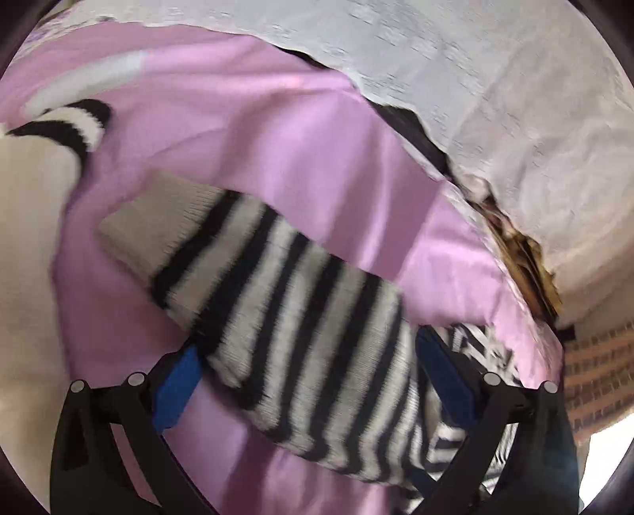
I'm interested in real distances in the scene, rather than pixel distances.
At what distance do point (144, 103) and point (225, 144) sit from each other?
9.1 cm

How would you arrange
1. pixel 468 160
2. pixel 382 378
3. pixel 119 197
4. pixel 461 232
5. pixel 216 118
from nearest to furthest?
pixel 119 197
pixel 382 378
pixel 216 118
pixel 461 232
pixel 468 160

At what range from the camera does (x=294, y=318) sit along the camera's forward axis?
0.439 feet

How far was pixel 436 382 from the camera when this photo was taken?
0.082 meters

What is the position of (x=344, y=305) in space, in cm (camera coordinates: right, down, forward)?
(1.8, 2.9, 15.1)

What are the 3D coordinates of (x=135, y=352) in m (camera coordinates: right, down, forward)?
(-0.087, 0.045, 0.088)

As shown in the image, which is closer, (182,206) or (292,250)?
(182,206)

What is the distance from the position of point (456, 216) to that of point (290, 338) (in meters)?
0.343

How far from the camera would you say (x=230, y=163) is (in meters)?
0.161

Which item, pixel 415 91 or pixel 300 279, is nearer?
pixel 300 279

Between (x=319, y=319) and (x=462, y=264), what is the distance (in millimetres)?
271

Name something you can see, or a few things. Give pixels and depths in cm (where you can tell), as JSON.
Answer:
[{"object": "white knitted garment", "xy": [28, 258]}, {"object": "grey cuff", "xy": [151, 230], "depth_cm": 10.9}]

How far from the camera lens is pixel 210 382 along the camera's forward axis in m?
0.102

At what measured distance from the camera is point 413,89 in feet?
1.125

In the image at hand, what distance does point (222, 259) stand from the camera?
0.395 feet

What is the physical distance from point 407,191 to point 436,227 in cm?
6.6

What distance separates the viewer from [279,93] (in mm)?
219

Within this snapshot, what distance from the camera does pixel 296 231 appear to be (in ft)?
0.519
